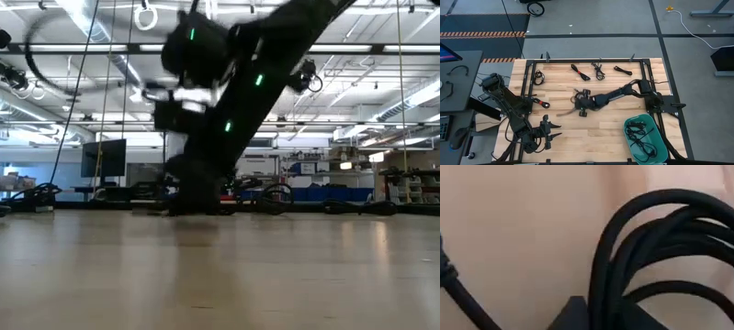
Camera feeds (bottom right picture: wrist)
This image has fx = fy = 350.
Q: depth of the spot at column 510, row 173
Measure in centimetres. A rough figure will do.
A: 13 centimetres
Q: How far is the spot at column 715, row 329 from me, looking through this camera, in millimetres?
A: 149 millimetres
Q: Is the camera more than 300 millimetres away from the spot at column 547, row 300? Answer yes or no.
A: No
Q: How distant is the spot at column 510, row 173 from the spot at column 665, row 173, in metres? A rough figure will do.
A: 0.07 metres
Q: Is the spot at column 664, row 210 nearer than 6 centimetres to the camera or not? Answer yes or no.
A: No
